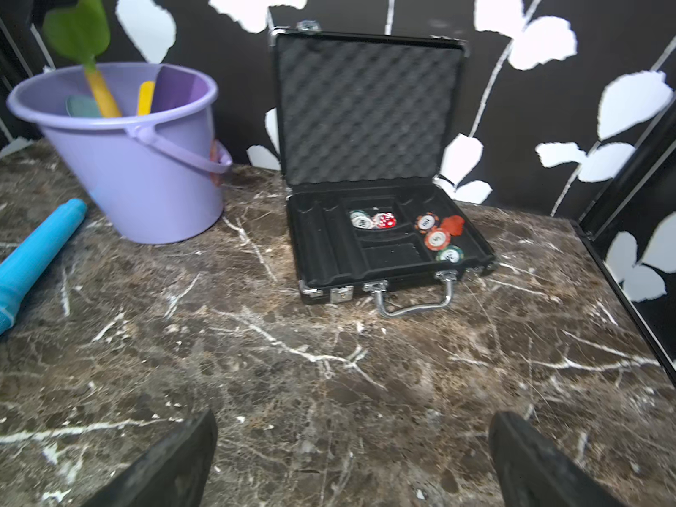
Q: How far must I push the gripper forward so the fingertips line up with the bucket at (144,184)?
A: 28.2 cm
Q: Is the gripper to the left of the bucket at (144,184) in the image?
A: no
